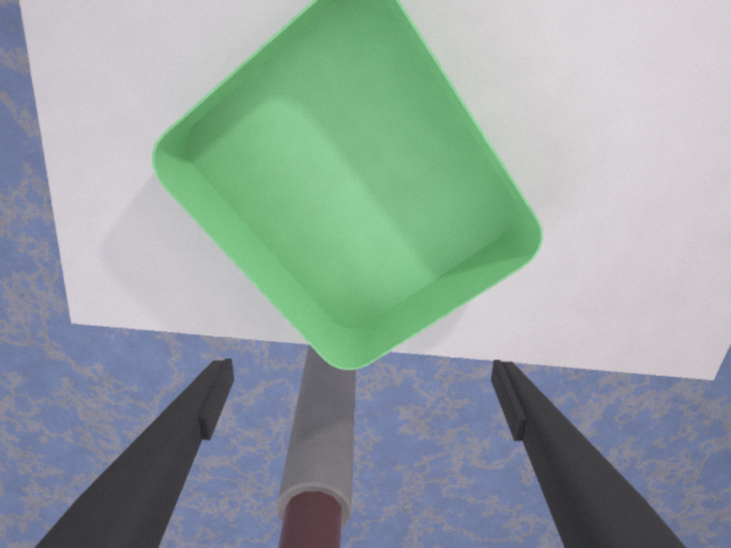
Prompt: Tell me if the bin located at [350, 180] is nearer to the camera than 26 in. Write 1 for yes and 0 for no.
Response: 1

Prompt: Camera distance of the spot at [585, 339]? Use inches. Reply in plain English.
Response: About 20.2 in.

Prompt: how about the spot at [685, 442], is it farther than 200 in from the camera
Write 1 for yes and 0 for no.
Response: 0

